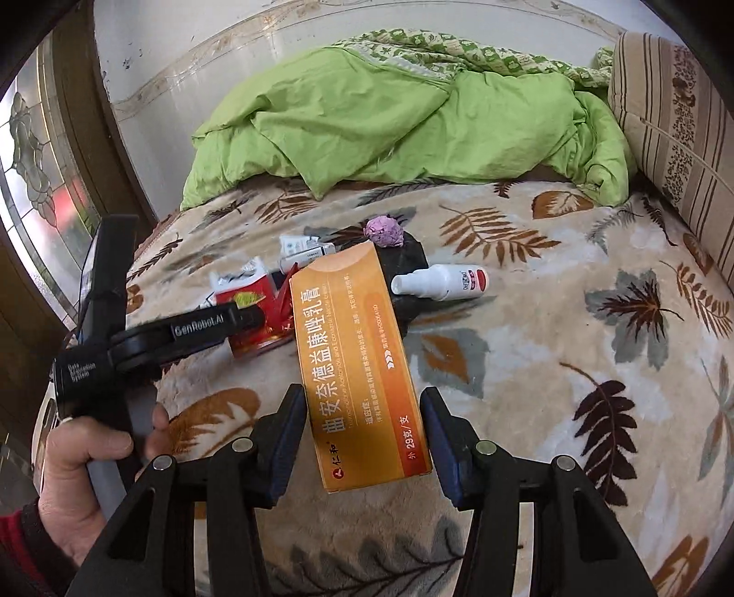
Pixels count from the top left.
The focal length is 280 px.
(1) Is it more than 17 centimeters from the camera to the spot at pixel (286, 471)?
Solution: no
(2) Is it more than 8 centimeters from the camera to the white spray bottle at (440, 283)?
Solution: yes
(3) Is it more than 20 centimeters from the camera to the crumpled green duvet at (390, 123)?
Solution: yes
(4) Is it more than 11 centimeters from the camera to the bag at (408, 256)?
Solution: yes
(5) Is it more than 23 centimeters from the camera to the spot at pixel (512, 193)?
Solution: yes
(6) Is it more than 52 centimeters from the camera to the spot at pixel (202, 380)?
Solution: no
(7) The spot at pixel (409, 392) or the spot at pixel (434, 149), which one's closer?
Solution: I'd say the spot at pixel (409, 392).
